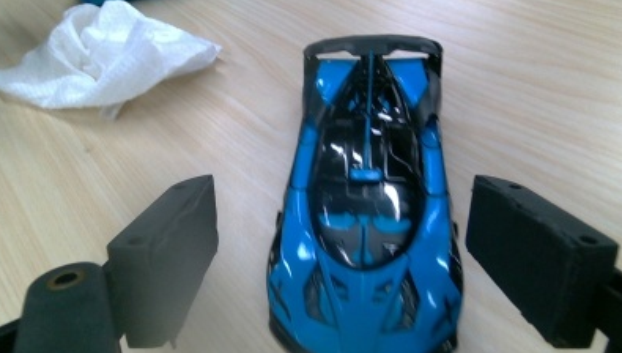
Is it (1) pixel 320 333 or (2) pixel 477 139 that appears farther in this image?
(2) pixel 477 139

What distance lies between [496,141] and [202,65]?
17.9cm

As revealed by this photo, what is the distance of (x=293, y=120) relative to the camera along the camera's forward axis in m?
0.196

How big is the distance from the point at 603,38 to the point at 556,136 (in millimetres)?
90

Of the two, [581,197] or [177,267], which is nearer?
[177,267]

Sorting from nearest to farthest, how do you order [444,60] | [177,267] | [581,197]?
[177,267] < [581,197] < [444,60]

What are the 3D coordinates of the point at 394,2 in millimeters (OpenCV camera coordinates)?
(62, -129, 251)

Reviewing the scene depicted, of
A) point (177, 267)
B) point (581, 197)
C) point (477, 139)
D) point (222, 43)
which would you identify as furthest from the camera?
point (222, 43)

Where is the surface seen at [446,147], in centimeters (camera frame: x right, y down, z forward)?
(6.9, -1.5, 17.3)

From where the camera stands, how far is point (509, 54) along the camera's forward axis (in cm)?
20.6

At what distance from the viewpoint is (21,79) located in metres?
0.249

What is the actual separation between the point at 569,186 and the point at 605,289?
11.4 centimetres

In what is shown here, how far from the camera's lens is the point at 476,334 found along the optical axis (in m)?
0.125

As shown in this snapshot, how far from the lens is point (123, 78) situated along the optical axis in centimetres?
19.3

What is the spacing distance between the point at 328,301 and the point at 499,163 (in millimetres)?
109

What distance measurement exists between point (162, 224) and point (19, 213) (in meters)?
0.167

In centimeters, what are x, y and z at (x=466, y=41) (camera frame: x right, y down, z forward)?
(10.0, -8.6, 21.7)

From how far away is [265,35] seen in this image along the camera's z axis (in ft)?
0.807

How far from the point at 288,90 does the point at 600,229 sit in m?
0.169

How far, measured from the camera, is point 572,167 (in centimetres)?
15.8

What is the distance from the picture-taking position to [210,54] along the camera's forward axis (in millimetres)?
216

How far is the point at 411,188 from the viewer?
133mm

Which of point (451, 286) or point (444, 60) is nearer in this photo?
point (451, 286)
